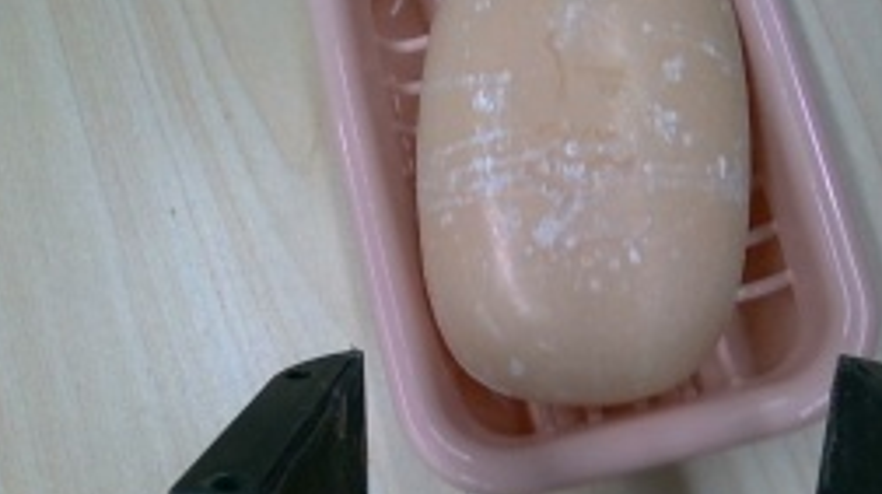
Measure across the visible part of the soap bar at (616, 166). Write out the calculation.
Real size ~ 5.5 cm
Endpoints: (418, 166), (747, 166)
Apparent size = 747 - 418 = 329 px
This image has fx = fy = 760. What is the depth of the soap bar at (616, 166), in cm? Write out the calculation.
Depth = focal length * real size / apparent size = 760 * 5.5 / 329 = 12.7 cm
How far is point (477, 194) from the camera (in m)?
0.123
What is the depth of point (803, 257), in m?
0.134
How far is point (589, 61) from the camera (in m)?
0.123
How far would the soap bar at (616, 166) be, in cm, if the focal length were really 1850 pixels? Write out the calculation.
Depth = focal length * real size / apparent size = 1850 * 5.5 / 329 = 30.9 cm
